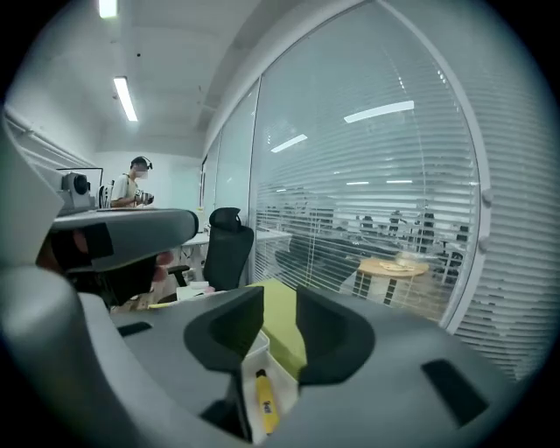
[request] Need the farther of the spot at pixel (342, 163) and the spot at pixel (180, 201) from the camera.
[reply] spot at pixel (180, 201)
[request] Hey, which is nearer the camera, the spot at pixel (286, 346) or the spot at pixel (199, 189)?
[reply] spot at pixel (286, 346)
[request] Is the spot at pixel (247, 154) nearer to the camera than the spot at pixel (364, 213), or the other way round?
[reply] spot at pixel (364, 213)
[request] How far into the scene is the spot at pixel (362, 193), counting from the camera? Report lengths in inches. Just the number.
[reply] 14.8
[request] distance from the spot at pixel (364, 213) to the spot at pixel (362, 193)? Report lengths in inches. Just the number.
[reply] 2.4
